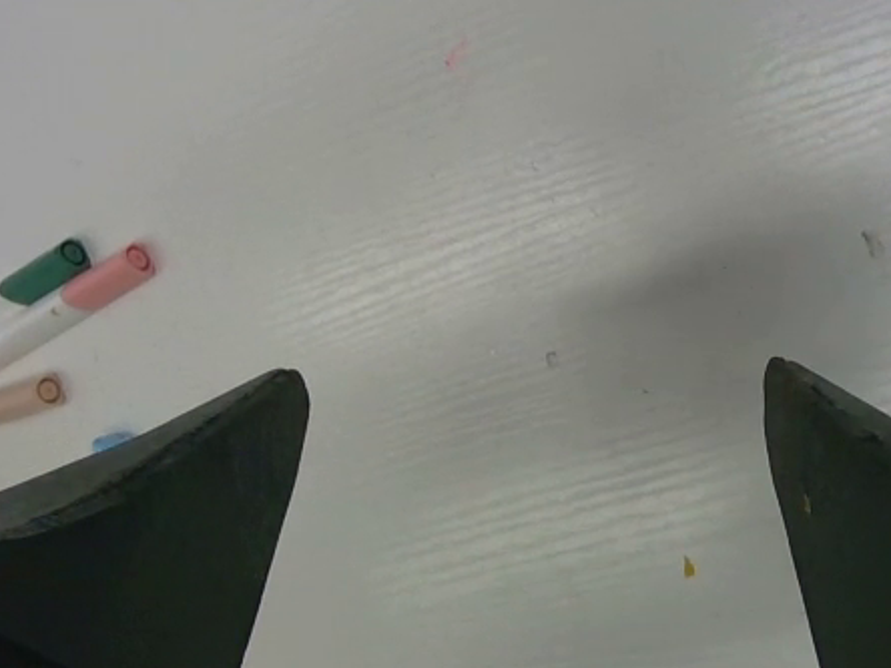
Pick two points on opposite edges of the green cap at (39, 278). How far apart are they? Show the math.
True size ≈ 3.3 cm
Opposite edges: (5, 300), (85, 249)
Size in pixels = √((85 - 5)² + (300 - 249)²) = 95 px
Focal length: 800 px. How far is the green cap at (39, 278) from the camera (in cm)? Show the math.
Distance = focal length · true size / size in pixels = 800 · 3.3 / 95 = 27.8 cm
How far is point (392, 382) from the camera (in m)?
0.243
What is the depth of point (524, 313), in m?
0.229
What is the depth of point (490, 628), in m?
0.244
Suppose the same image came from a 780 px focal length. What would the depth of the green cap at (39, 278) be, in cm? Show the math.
Distance = focal length · true size / size in pixels = 780 · 3.3 / 95 = 27.1 cm
